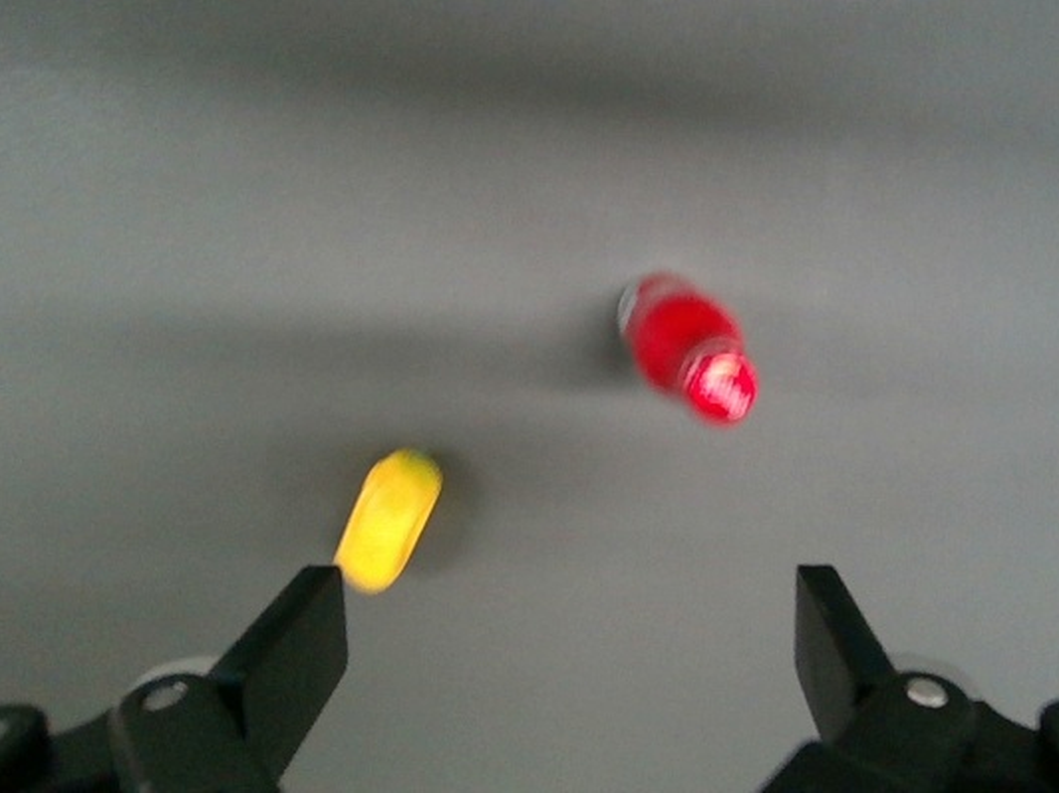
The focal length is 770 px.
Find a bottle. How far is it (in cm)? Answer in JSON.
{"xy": [688, 348], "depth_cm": 31.7}
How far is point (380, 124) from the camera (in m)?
0.439
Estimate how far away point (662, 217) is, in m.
0.461
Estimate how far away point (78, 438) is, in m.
0.451
